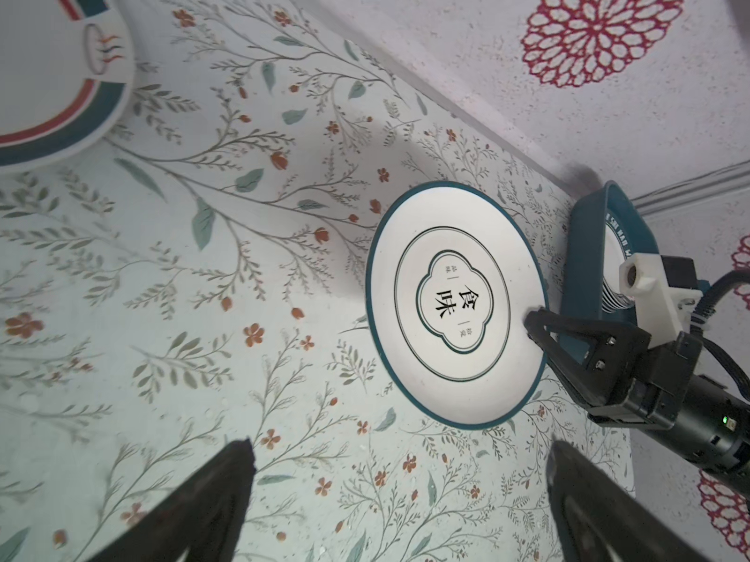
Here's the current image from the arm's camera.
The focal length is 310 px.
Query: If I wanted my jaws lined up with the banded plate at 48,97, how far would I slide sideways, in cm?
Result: 22.5 centimetres left
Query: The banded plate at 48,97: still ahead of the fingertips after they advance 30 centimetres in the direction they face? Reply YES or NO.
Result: NO
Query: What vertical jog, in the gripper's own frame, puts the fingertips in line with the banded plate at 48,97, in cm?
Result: 9.6 centimetres up
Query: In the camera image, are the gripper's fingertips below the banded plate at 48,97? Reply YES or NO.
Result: YES
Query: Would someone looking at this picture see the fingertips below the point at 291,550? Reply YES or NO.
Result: NO
